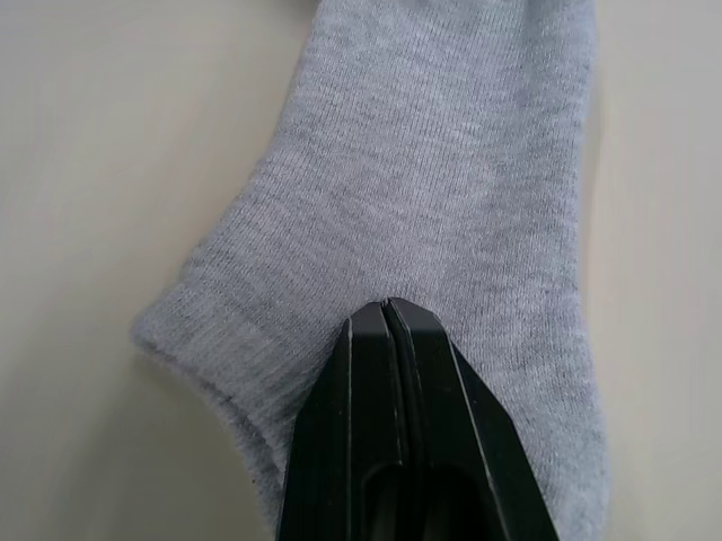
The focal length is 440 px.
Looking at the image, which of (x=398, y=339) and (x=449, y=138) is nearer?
(x=398, y=339)

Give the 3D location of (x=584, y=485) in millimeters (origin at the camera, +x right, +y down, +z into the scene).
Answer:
(39, 38, 77)

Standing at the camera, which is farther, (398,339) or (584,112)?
(584,112)

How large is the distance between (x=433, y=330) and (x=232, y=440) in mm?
40

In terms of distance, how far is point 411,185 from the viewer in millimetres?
106

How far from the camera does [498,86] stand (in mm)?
115

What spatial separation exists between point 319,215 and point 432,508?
0.202ft

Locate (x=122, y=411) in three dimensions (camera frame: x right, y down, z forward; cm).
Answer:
(-4.3, 2.6, 8.0)

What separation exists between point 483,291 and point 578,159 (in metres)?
0.037

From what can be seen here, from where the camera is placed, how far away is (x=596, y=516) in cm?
7.3

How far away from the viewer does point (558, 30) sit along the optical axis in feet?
0.390

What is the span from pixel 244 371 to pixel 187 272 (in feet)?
0.075

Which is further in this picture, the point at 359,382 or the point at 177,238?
the point at 177,238

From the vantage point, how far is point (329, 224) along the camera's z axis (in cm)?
9.8

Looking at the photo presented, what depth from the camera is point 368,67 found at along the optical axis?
111 mm

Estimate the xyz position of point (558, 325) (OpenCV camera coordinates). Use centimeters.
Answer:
(4.2, 1.2, 9.3)

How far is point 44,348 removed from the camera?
8.9 centimetres

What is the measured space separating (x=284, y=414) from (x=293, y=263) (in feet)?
0.100

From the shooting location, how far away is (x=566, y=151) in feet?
0.330

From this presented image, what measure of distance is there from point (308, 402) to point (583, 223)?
82 millimetres

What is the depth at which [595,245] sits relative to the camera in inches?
4.16
